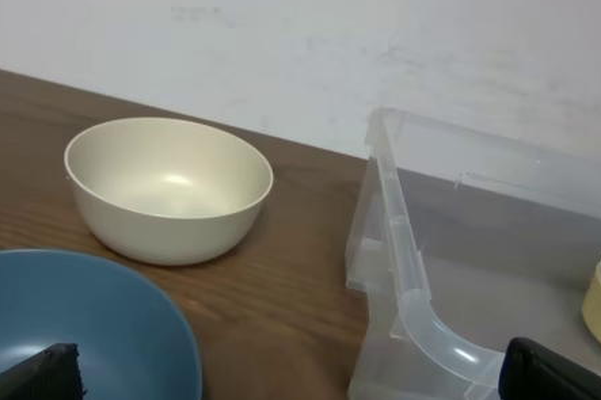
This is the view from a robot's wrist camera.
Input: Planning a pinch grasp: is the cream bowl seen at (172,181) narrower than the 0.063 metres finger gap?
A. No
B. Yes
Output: A
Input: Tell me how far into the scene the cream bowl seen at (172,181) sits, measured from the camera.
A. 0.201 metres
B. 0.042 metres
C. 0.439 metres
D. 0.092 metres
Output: C
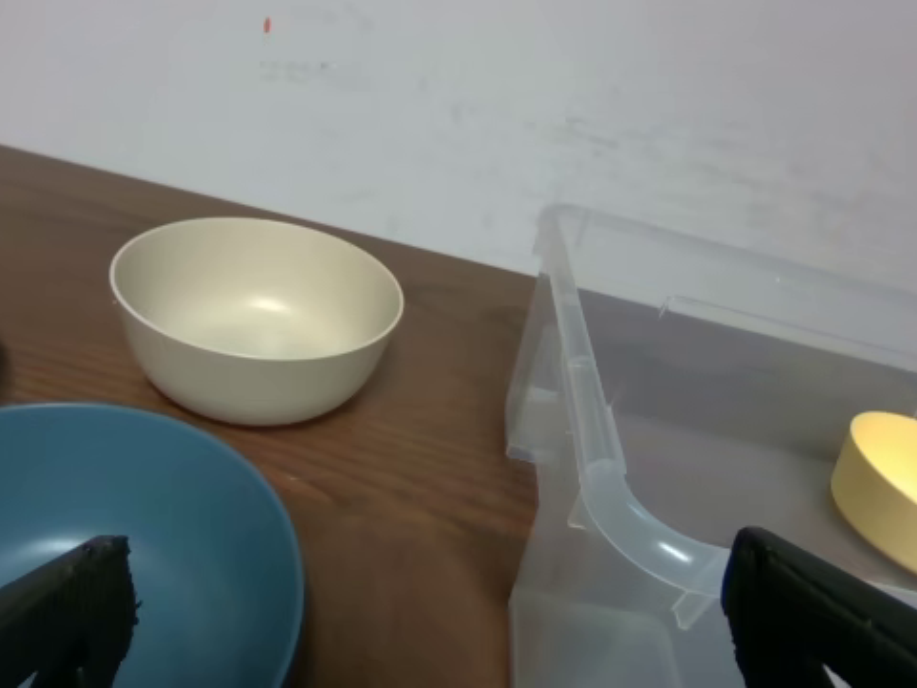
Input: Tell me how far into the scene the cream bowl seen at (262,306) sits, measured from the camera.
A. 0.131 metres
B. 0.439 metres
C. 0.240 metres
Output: B
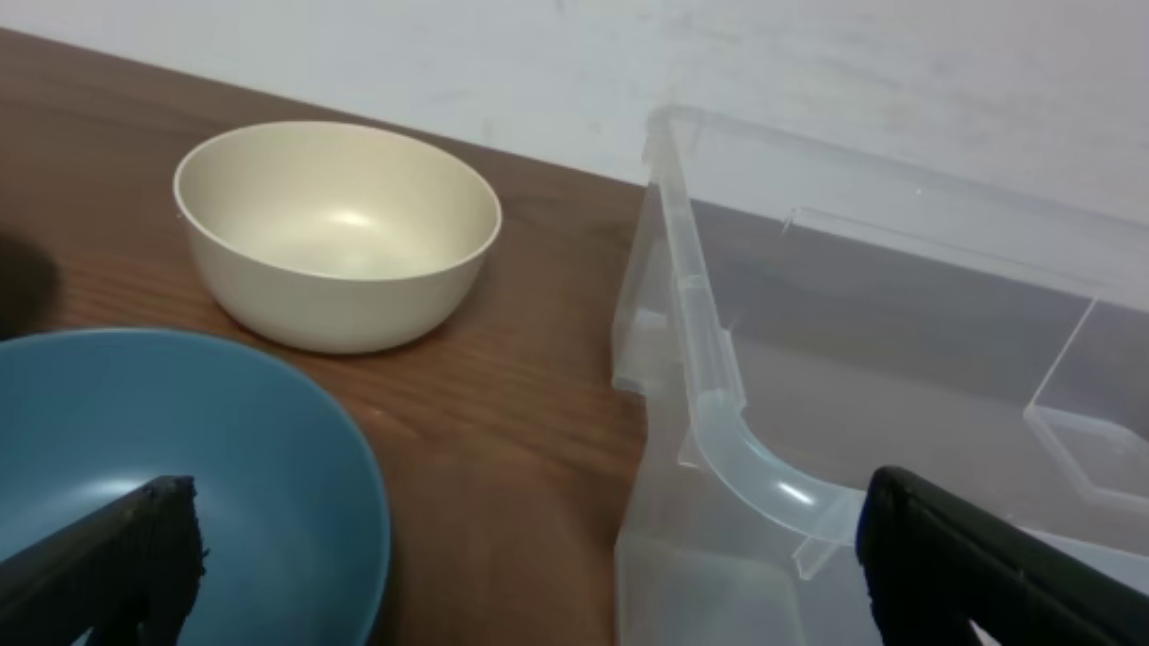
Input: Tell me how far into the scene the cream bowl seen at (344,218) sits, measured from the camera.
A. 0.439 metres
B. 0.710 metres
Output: A
